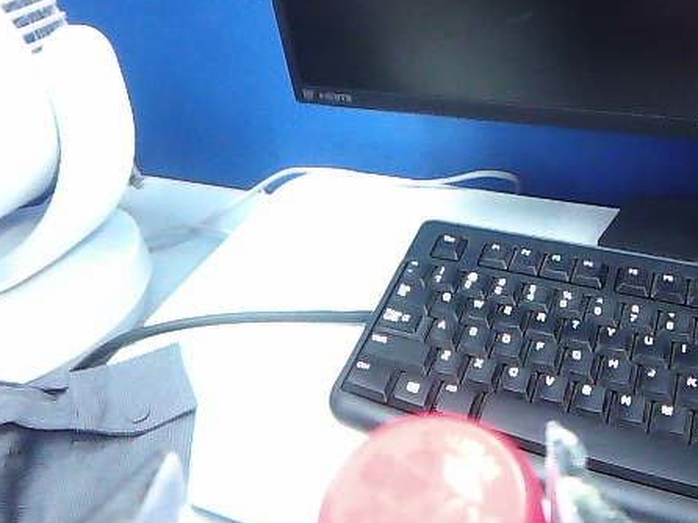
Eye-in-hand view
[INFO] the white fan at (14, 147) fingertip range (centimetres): 42
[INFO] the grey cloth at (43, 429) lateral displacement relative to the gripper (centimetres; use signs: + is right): -19
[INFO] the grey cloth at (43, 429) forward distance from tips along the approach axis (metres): 0.18
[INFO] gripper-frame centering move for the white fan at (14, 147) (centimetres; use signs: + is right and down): (-25, 13)
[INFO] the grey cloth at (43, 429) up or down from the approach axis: down
